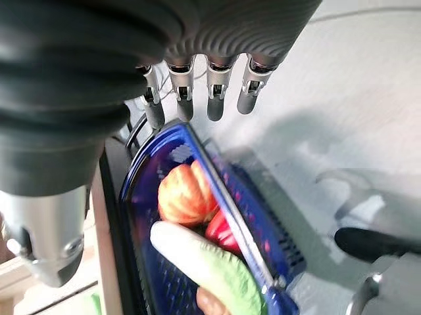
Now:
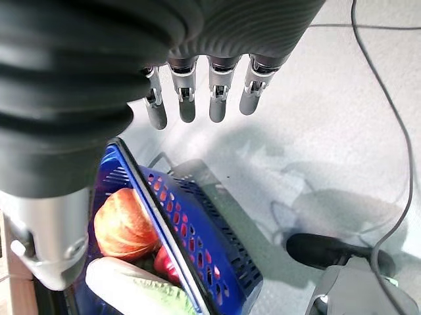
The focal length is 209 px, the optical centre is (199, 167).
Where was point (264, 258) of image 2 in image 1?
[308, 247]
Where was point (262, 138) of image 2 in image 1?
[318, 128]
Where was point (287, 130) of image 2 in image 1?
[348, 121]
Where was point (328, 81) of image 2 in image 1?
[400, 70]
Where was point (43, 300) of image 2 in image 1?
[118, 247]
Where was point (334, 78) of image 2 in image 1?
[407, 68]
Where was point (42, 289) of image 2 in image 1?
[117, 239]
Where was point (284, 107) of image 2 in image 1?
[346, 97]
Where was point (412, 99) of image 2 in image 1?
out of view
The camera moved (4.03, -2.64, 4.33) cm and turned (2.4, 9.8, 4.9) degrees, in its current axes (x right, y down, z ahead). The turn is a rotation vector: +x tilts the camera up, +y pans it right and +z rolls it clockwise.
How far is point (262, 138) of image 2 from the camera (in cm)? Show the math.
Same point in image 1: (318, 128)
Lens distortion: small
With the camera's turn undone = (318, 128) rotated by (-2.4, -9.8, -4.9) degrees = (271, 132)
Disparity in x = 271 - 262 = 9 px, too small to triangulate
Estimated depth: about 63.2 cm
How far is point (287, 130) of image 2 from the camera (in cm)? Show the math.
Same point in image 1: (348, 121)
Lens distortion: small
With the camera's turn undone = (348, 121) rotated by (-2.4, -9.8, -4.9) degrees = (295, 124)
Disparity in x = 295 - 287 = 8 px, too small to triangulate
Estimated depth: about 59.8 cm
